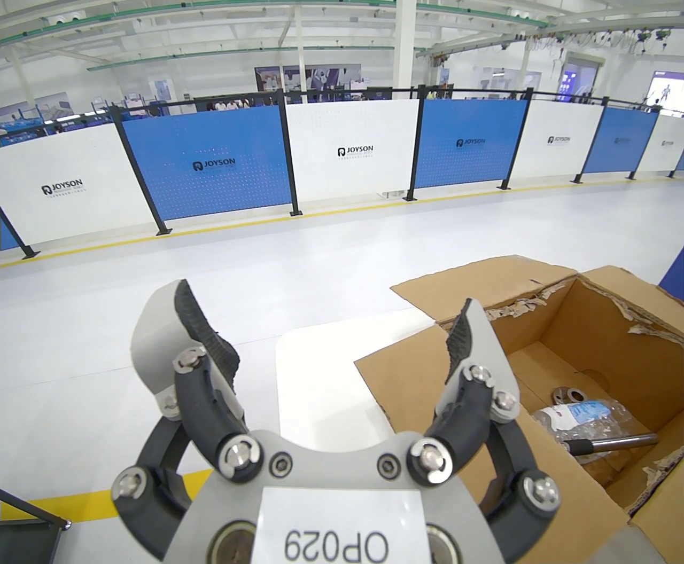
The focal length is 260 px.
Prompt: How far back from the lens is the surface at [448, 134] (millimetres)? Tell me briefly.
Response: From where the picture was taken, the surface at [448, 134] is about 2797 millimetres away.

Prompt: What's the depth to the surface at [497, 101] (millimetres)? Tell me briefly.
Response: The surface at [497, 101] is at a depth of 2729 millimetres.

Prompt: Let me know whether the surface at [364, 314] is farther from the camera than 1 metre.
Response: yes

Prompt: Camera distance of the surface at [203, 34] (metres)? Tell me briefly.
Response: Along the camera's viewing axis, the surface at [203, 34] is 5.930 metres out.

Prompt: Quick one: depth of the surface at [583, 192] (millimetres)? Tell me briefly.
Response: From the lens, the surface at [583, 192] is about 3482 millimetres away.

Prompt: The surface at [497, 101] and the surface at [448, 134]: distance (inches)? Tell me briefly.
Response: The Euclidean distance from the surface at [497, 101] to the surface at [448, 134] measures 26.9 inches.

